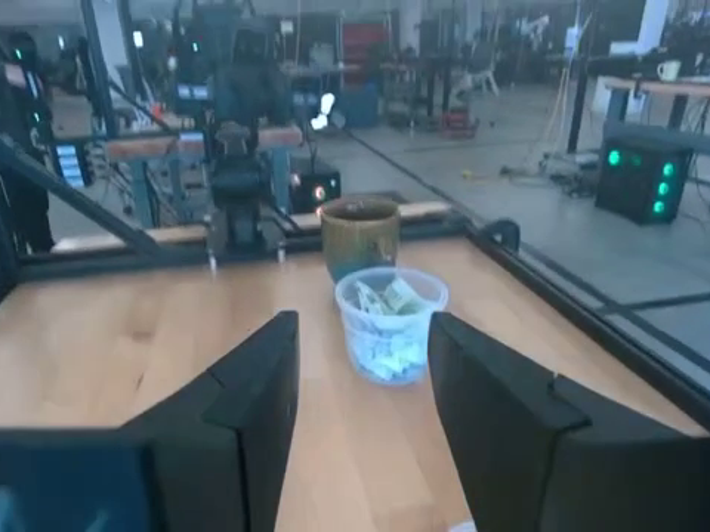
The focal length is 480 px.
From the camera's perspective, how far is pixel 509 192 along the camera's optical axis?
4.028 m

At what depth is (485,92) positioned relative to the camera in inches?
199.48

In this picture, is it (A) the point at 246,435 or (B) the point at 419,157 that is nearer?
(A) the point at 246,435

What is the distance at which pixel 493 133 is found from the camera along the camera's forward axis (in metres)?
5.115

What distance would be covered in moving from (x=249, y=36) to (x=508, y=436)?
621 mm

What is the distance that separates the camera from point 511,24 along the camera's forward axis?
481.3cm

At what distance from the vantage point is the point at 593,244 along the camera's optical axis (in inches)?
114.66

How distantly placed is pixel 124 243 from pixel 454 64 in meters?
4.922

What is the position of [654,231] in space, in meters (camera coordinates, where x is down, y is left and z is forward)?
(-0.218, -1.860, 3.085)

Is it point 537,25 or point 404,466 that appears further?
point 537,25

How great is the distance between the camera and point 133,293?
682 millimetres

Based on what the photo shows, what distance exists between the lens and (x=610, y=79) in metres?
3.640

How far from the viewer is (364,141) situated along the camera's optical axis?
514.1 cm

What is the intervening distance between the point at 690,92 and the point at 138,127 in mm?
2987

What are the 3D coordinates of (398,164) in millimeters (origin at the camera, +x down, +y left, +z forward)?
(-938, -394, 4454)

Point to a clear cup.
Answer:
(391, 318)

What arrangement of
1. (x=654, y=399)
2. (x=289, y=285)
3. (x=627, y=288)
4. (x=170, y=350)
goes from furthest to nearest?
(x=627, y=288)
(x=289, y=285)
(x=170, y=350)
(x=654, y=399)

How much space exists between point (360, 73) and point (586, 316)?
16.472ft
